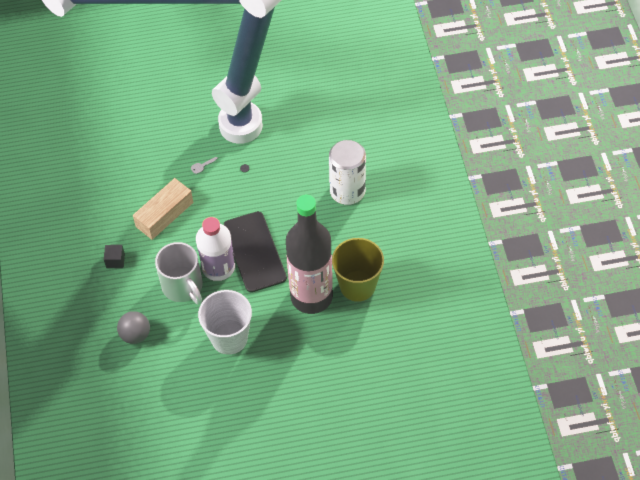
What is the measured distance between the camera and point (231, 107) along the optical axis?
2.38 m

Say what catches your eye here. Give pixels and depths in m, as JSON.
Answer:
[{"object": "bottle", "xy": [215, 250], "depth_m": 2.233}, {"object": "phone", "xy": [255, 252], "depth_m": 2.338}]

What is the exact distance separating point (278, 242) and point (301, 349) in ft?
0.73

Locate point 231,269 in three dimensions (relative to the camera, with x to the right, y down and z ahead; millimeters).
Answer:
(-159, 53, 2312)

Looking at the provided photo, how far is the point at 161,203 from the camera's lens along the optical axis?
2360 mm

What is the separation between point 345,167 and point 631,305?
3.519 feet

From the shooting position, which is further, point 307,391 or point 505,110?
point 505,110

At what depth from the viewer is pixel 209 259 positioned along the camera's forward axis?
7.403ft

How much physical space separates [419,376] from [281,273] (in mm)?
313

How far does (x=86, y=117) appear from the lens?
2518 millimetres

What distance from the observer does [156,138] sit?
2.49 metres

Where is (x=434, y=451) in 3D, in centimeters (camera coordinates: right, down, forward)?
(19.0, 35.0, 213.8)

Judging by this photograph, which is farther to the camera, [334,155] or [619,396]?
[619,396]

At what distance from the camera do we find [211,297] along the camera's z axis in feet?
7.22

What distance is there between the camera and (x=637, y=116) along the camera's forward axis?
10.997ft

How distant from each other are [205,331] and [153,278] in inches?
7.98

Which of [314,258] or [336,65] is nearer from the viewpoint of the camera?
[314,258]

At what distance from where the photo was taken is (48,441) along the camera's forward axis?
216.3 cm
